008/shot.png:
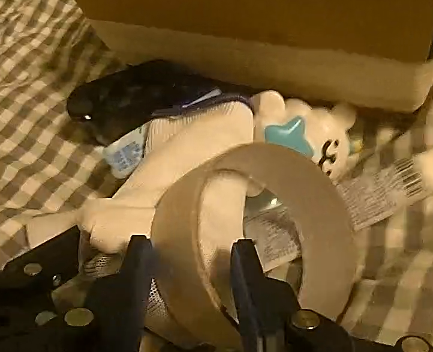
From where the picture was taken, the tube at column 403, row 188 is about 15.4 cm away.
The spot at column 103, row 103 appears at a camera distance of 22.1 cm.
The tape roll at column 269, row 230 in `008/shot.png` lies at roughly 15.5 cm from the camera.
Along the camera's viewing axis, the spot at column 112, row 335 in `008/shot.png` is 7.5 cm out.
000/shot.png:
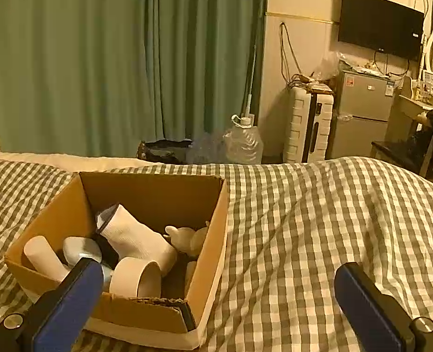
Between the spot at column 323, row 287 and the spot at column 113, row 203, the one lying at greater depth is the spot at column 113, row 203.
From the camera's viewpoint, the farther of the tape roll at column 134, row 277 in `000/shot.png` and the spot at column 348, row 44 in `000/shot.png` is the spot at column 348, row 44 in `000/shot.png`.
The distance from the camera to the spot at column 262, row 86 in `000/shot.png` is 213.4 cm.
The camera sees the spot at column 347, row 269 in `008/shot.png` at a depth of 14.0 cm.
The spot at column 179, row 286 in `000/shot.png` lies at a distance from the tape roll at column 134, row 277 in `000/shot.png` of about 9.1 cm.
